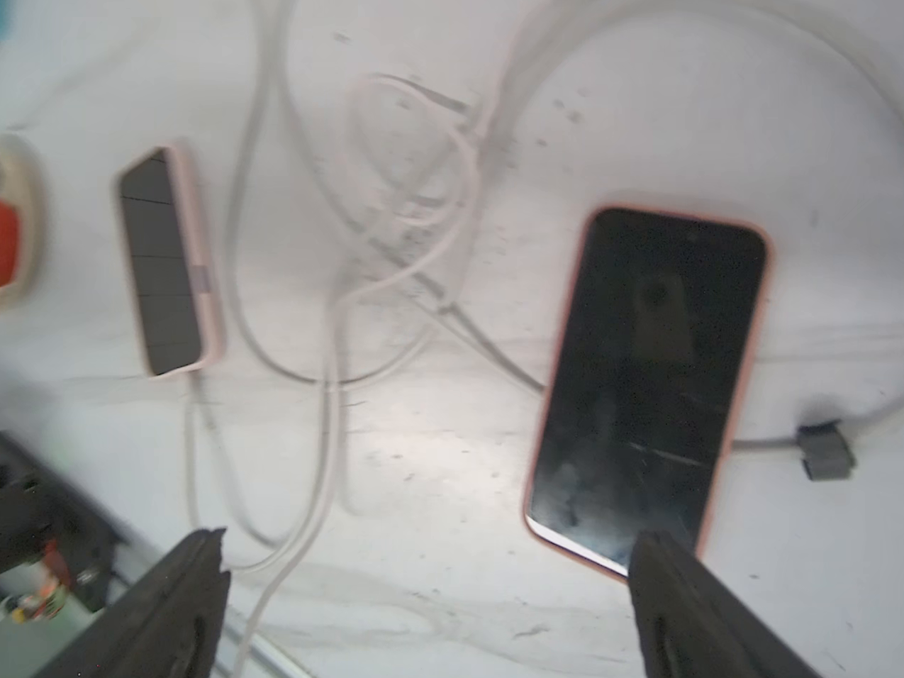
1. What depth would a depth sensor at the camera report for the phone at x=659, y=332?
8.2 inches
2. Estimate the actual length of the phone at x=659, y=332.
5.9 inches
